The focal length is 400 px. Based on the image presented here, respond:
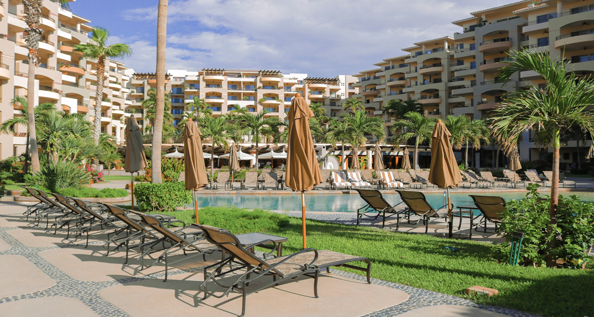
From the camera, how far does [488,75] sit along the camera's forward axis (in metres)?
51.4

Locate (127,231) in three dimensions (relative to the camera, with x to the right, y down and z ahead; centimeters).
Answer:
(-307, 132, 716)

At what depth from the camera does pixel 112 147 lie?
36.7 metres

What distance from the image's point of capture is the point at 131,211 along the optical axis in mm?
6156

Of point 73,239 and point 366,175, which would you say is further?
point 366,175

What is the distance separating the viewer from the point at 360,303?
12.8 feet

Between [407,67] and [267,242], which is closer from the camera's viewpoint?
[267,242]

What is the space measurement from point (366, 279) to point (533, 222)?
8.09ft

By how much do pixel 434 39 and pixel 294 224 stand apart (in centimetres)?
5840

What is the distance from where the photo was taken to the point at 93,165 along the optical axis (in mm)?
27281

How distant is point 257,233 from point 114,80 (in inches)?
2919

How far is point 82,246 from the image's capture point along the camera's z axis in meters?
6.66

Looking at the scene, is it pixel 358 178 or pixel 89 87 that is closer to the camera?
pixel 358 178

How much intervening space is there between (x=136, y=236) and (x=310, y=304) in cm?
308

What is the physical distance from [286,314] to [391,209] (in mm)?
5834

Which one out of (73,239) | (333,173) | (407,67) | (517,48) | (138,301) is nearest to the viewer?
(138,301)

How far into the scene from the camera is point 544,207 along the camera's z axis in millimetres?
5422

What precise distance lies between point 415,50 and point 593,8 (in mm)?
27233

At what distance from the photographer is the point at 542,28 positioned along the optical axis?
42.7 meters

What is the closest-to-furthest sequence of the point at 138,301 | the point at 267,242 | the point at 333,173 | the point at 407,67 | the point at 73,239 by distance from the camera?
the point at 138,301, the point at 267,242, the point at 73,239, the point at 333,173, the point at 407,67

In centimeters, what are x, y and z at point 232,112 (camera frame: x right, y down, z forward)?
(-981, -705, 6003)

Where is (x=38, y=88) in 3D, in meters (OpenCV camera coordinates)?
(-24.09, -6.52, 36.78)

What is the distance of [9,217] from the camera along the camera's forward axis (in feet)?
33.2
